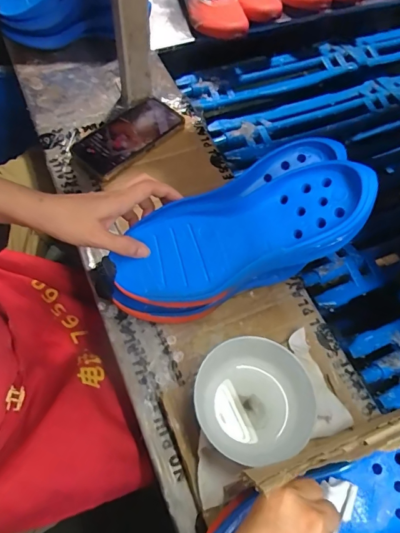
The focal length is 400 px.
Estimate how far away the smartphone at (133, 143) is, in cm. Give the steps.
Edge pixels: (84, 169), (167, 105)
Actual size across the view ~ 15.4 cm
Size in pixels = sqrt((167 - 84)**2 + (169 - 105)**2) = 105 px
Depth = focal length * actual size / size in pixels = 400 * 15.4 / 105 = 58.7 cm
